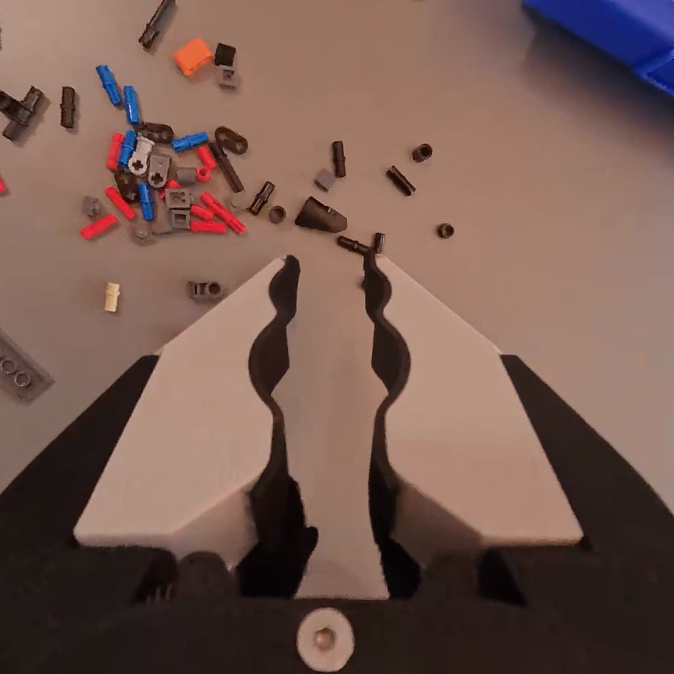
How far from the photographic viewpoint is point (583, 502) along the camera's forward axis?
2.74 inches

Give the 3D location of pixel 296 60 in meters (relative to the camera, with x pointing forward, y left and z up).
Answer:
(0.212, 0.019, 0.127)

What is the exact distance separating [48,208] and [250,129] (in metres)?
0.094

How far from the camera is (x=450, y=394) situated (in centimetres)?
8.6

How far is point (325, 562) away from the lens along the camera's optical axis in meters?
0.256

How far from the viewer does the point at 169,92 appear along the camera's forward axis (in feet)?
0.671

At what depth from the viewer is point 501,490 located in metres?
0.071

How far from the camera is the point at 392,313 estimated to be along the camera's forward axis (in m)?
0.106

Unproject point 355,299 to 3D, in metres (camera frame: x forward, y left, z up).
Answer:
(0.236, -0.009, 0.019)

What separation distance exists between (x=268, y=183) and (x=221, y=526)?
176 millimetres

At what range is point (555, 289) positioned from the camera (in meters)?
0.256

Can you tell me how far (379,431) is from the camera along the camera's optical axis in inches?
3.15

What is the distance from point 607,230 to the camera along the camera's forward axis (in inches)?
10.08

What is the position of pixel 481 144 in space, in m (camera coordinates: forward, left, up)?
(0.236, -0.072, 0.097)
